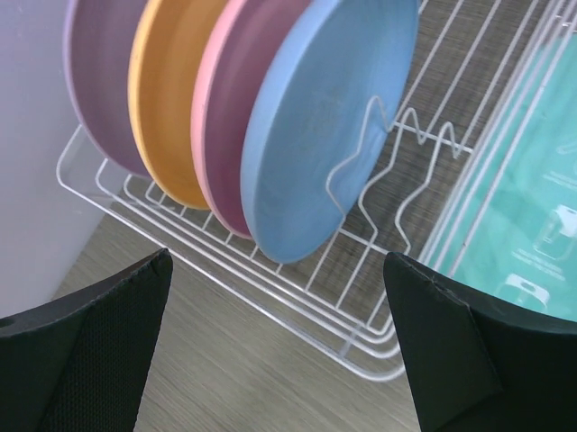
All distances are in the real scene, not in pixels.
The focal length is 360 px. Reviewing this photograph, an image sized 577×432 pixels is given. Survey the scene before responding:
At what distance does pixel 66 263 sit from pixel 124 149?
211mm

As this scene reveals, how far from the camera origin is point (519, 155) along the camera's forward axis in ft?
1.000

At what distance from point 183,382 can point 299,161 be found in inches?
10.03

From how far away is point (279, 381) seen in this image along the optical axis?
317 millimetres

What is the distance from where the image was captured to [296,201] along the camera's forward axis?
0.773ft

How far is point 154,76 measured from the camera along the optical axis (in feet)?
0.676

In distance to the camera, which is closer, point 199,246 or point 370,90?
point 370,90

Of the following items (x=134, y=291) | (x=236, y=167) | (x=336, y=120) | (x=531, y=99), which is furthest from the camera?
(x=531, y=99)

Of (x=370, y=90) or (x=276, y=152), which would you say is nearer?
(x=276, y=152)

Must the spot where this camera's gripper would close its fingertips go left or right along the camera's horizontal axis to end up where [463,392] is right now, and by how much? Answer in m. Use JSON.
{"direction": "right", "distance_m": 0.047}

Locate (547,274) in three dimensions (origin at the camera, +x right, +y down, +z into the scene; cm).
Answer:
(20.7, 4.5, 28.0)

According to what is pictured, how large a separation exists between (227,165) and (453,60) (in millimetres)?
262

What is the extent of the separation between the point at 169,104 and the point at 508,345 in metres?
0.216

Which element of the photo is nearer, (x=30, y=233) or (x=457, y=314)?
(x=457, y=314)

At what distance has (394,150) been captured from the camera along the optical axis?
332 millimetres

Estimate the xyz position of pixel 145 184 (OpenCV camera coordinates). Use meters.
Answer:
(-0.166, -0.039, 0.406)

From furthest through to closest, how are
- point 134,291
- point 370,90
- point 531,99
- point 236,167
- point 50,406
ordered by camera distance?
point 531,99
point 370,90
point 236,167
point 134,291
point 50,406

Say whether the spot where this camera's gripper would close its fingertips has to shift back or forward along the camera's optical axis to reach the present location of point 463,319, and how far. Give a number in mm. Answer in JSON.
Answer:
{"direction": "back", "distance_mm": 62}

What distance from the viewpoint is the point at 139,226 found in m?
0.394

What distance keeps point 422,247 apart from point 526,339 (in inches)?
10.08

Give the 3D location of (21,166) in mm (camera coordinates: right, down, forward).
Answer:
(-254, -49, 331)

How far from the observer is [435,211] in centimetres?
31.4

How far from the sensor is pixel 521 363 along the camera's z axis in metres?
0.067

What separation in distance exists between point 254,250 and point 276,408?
0.143 meters

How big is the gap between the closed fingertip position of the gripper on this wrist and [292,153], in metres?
0.079

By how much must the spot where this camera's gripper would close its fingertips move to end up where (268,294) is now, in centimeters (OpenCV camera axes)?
(-1.7, 5.5, 18.8)

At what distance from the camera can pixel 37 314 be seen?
0.083 meters
